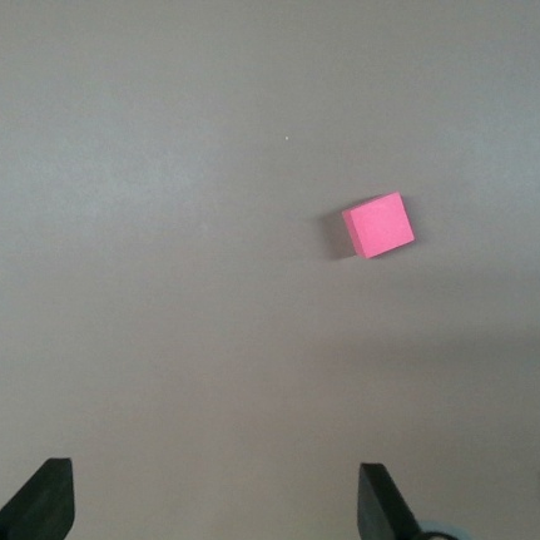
> Does the pink cube surpass 10 cm in width?
Nope
> If I'm looking through this camera, how far away is the pink cube?
The range from the camera to the pink cube is 55.6 cm.
